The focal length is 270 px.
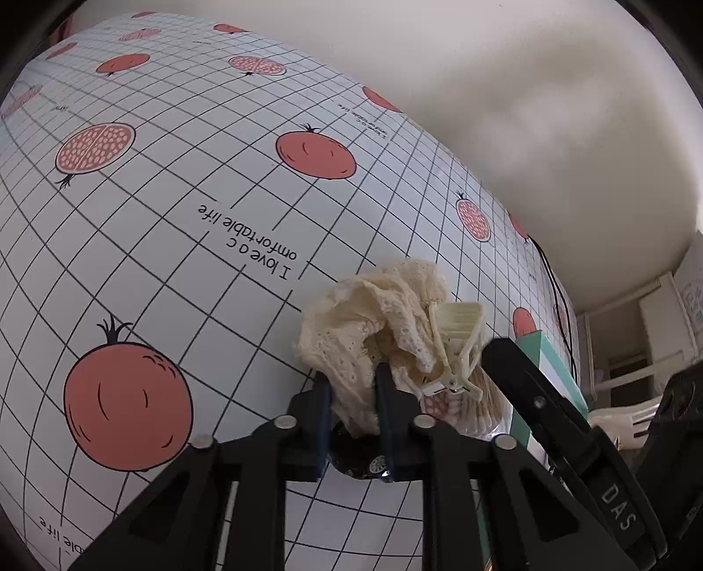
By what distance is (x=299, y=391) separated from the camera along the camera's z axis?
0.129 meters

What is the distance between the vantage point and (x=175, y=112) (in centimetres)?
14.2

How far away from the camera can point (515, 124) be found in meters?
0.304

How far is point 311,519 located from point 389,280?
13.2cm

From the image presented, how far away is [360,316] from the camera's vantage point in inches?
4.92

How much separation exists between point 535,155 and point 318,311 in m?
0.461

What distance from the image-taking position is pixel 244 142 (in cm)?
16.5

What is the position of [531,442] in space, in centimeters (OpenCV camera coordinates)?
(19.0, 14.7, 20.8)

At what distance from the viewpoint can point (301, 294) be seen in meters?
0.149

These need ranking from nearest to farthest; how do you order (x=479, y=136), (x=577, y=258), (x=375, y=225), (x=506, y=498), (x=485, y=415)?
1. (x=506, y=498)
2. (x=485, y=415)
3. (x=375, y=225)
4. (x=479, y=136)
5. (x=577, y=258)

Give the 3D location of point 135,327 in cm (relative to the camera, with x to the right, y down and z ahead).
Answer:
(-10.2, 1.2, 9.7)

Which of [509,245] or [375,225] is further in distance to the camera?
[509,245]

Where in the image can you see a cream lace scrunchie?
(374, 325)

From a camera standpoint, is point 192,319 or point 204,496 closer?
point 204,496

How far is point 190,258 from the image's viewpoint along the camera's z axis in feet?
0.403

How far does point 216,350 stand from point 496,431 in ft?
0.600

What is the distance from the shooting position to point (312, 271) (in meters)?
0.157

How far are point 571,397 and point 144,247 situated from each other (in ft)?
1.605
